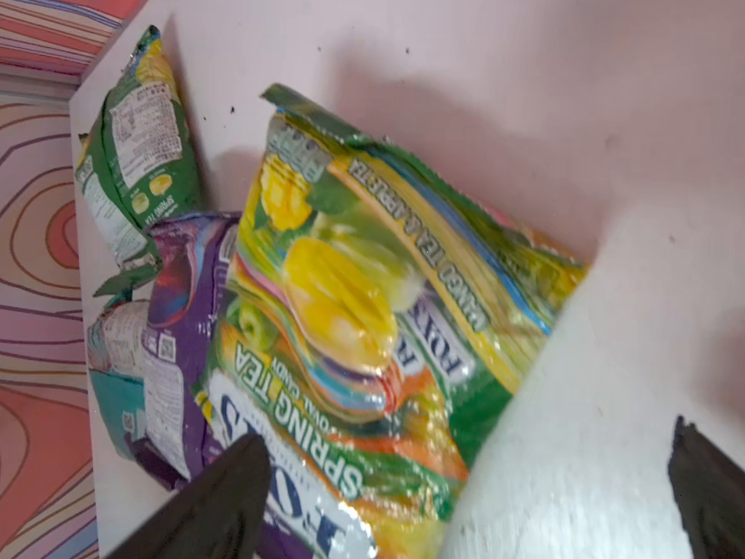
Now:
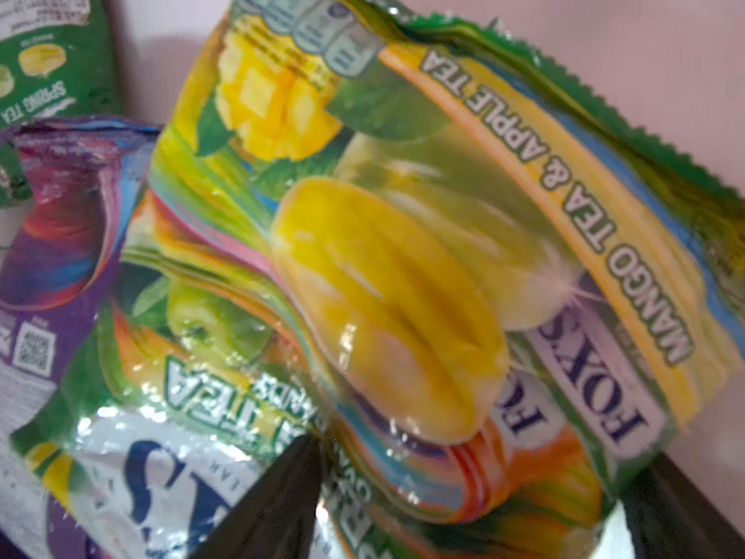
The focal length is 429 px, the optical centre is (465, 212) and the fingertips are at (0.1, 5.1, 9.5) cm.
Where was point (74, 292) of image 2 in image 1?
[181, 313]
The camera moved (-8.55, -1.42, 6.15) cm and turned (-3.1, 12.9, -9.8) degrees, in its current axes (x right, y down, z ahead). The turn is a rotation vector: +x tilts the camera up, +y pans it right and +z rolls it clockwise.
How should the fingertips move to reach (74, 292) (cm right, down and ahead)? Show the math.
Match in image 1: (181, 313)
Lens distortion: small
With the camera's turn undone = (181, 313) rotated by (3.1, -12.9, 9.8) degrees = (4, 239)
Shift in x = 4 − 74 = -70 px
Pixels from centre = 4 − 465 = -461 px
Depth = (focal length × move right − pixels from centre × move ahead) / shift = (429 × (-8.55) − (-461) × 6.15) / (-70) = (-3667.95 − (-2835.15)) / (-70) = -832.8 / (-70) = 11.9 cm
Right of the camera = (x − centre x) × depth / focal length = (74 − 465) × 11.9 / 429 = -10.8 cm
Down from the camera = (y − centre y) × depth / focal length = (292 − 212) × 11.9 / 429 = 2.2 cm
Offset = (right, down, depth) − fingertips = (-10.8, 2.2, 11.9) − (0.1, 5.1, 9.5) = (-10.9, -2.9, 2.4) cm
Between the fingers? no
